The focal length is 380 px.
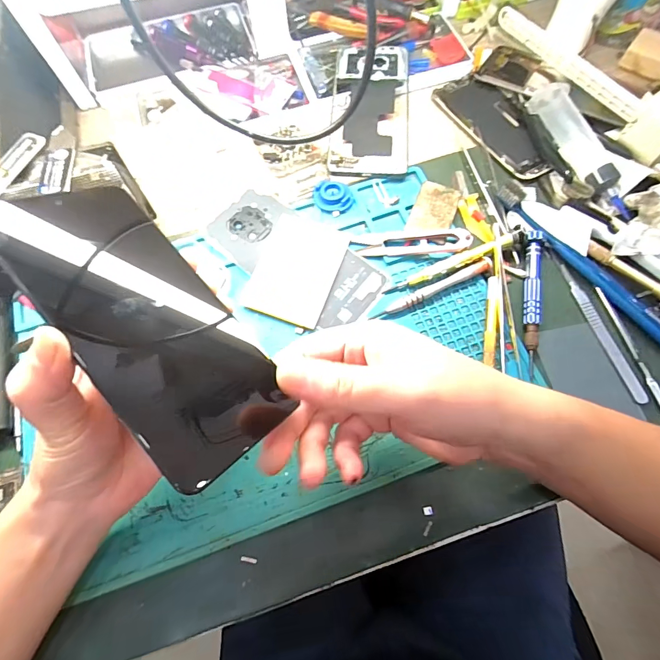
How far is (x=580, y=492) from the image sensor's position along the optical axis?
0.218 meters

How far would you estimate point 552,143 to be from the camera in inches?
14.11

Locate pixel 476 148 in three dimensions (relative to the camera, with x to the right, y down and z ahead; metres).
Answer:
(0.141, -0.175, 0.367)

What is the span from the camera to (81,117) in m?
0.406

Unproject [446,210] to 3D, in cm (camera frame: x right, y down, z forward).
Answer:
(10.3, -10.6, 33.6)

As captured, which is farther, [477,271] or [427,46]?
[427,46]

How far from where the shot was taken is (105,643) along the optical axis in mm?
233

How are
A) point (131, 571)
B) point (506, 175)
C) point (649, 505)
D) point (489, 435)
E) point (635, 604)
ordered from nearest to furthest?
1. point (489, 435)
2. point (649, 505)
3. point (131, 571)
4. point (506, 175)
5. point (635, 604)

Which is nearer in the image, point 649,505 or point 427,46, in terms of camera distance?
point 649,505

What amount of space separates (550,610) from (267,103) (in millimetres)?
646

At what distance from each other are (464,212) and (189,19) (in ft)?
1.297

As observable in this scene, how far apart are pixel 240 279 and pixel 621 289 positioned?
309 mm

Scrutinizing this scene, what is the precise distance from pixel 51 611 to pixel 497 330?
0.338 metres

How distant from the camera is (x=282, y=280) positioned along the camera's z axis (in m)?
0.322

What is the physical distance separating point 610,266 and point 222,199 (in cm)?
34.4

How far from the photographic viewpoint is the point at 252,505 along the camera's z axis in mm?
259

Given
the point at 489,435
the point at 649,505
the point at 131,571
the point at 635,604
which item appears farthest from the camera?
the point at 635,604

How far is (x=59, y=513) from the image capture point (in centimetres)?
19.4

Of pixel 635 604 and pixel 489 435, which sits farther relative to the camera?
pixel 635 604

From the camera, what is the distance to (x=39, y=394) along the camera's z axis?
0.153 meters

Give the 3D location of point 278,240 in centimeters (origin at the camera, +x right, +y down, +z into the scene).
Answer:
(-4.6, -7.9, 33.3)

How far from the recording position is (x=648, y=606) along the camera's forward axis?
76.6 centimetres

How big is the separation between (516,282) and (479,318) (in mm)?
48
